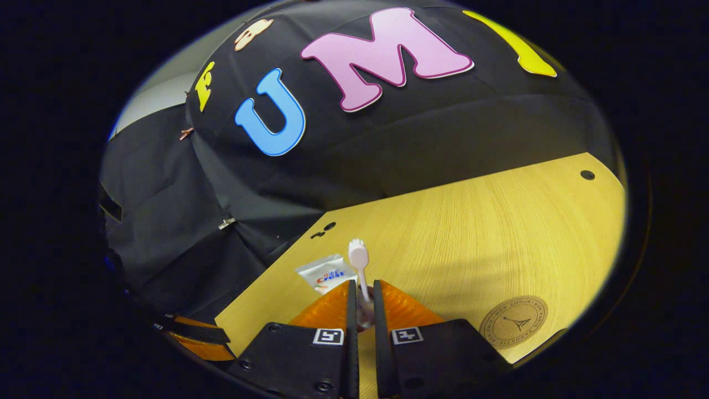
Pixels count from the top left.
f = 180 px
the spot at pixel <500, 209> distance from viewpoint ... 257 mm
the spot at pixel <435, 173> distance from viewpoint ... 457 mm
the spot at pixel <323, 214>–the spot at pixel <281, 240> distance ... 333 mm
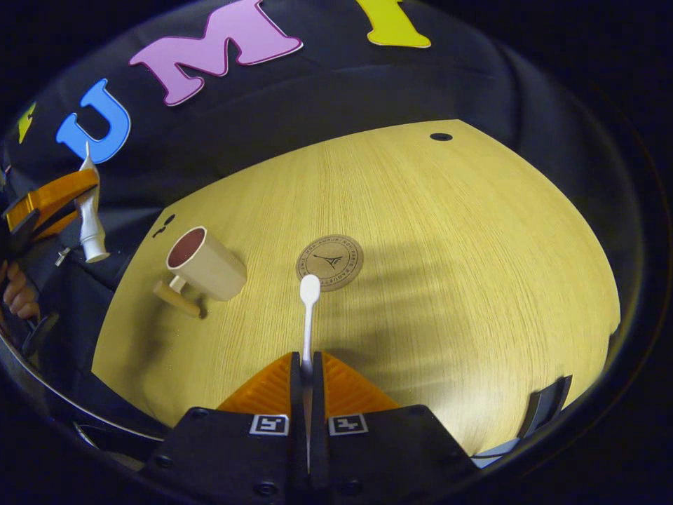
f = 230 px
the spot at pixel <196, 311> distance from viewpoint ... 264 mm
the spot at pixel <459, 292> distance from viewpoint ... 211 mm
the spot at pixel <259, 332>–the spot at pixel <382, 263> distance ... 179 mm
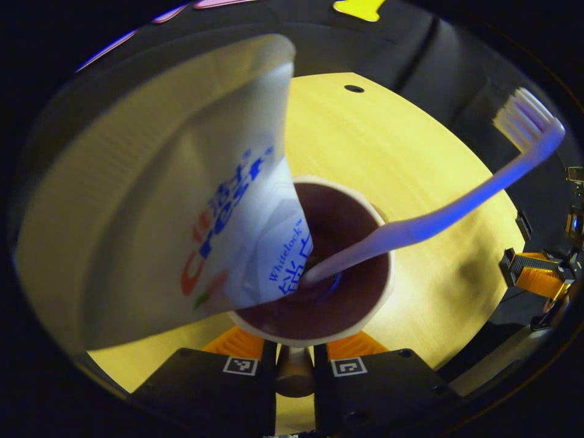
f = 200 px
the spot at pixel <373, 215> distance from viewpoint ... 86 mm
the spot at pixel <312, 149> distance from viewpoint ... 286 mm
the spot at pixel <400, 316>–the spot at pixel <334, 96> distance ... 491 mm
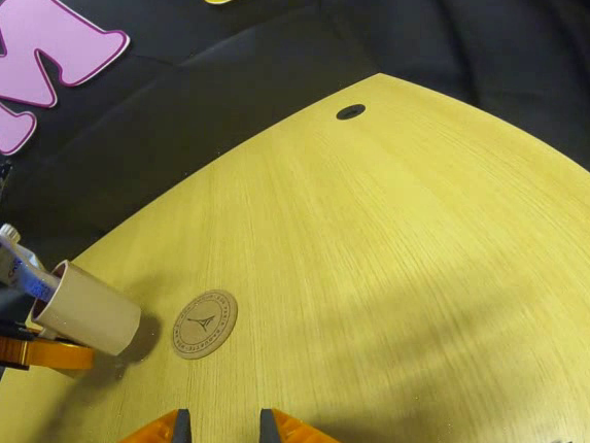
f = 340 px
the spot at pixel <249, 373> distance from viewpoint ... 242 mm
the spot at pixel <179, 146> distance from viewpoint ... 628 mm
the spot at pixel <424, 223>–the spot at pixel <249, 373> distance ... 207 mm
